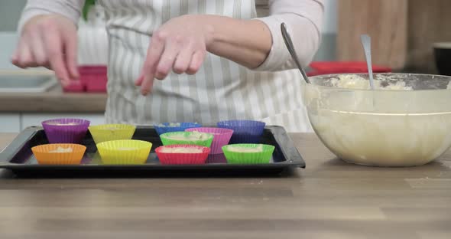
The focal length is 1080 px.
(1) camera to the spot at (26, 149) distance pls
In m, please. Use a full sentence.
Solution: The range from the camera to the spot at (26, 149) is 1.518 meters.
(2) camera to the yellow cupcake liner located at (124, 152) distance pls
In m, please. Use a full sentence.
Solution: The range from the camera to the yellow cupcake liner located at (124, 152) is 1.411 meters.
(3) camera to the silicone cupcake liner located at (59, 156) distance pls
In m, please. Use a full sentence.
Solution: The range from the camera to the silicone cupcake liner located at (59, 156) is 1.404 meters.
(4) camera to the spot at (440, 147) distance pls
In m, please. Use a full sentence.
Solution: The range from the camera to the spot at (440, 147) is 1.453 meters.
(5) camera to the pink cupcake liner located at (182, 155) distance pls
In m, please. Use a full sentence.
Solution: The range from the camera to the pink cupcake liner located at (182, 155) is 1.404 meters.
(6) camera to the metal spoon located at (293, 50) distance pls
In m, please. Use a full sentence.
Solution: The range from the camera to the metal spoon located at (293, 50) is 1.504 meters.
